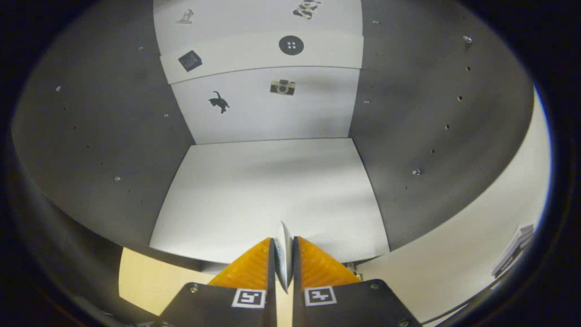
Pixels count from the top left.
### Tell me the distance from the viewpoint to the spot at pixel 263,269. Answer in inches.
The range from the camera to the spot at pixel 263,269 is 3.6 in.

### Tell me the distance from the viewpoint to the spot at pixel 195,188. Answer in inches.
The range from the camera to the spot at pixel 195,188 is 11.0 in.

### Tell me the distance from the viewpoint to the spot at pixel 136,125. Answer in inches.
The range from the camera to the spot at pixel 136,125 is 7.8 in.

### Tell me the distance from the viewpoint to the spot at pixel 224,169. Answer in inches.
The range from the camera to the spot at pixel 224,169 is 12.3 in.

